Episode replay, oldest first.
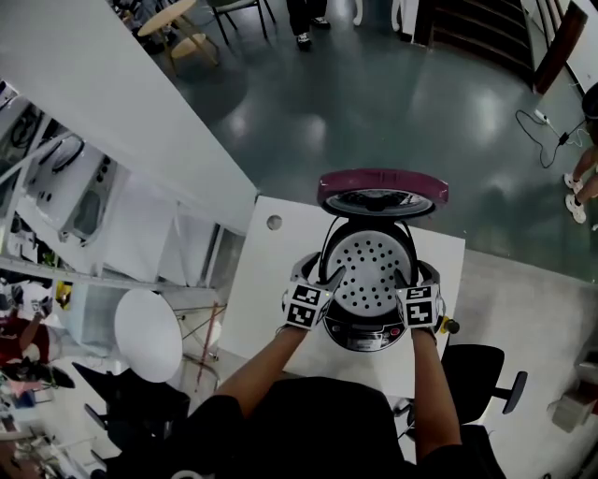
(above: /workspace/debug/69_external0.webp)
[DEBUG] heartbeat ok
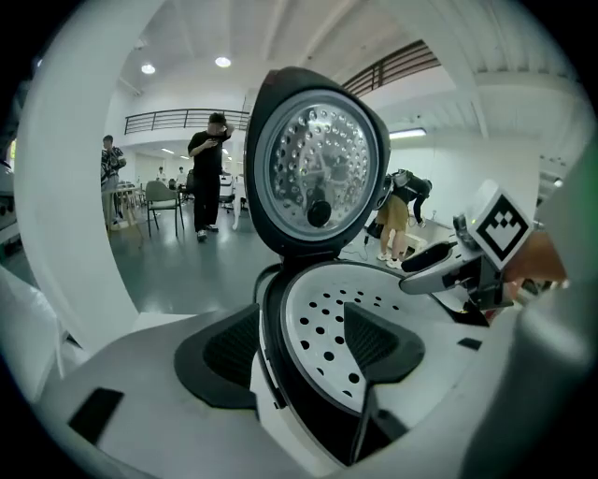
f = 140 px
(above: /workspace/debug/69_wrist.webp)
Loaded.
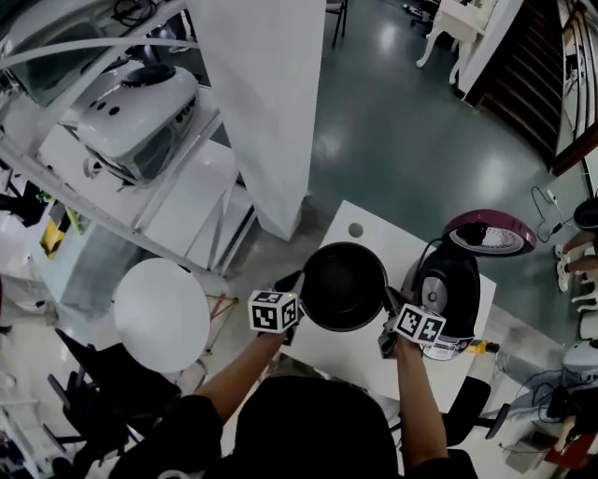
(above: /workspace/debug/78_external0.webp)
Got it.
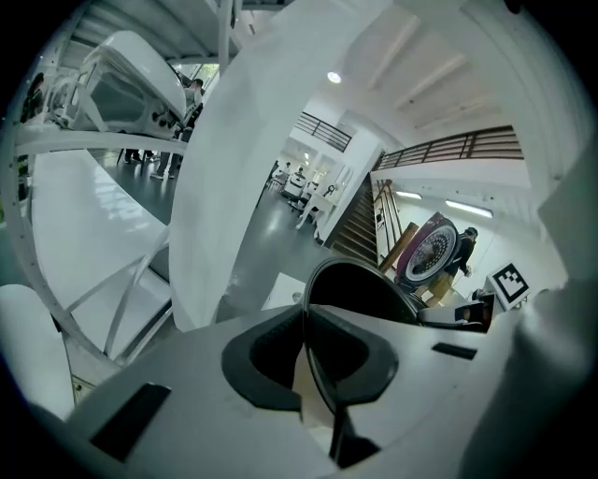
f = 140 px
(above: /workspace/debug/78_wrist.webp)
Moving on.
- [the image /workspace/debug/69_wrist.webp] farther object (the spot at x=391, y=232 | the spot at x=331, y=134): The spot at x=391, y=232
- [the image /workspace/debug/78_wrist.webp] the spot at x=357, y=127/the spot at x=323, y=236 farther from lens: The spot at x=357, y=127
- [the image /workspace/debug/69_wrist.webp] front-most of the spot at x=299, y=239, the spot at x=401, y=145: The spot at x=299, y=239
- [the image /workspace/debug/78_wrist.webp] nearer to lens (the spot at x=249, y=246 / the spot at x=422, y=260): The spot at x=422, y=260
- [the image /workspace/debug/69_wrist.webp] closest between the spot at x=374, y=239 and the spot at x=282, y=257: The spot at x=282, y=257
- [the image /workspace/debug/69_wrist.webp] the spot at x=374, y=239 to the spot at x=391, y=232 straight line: 97.9 centimetres
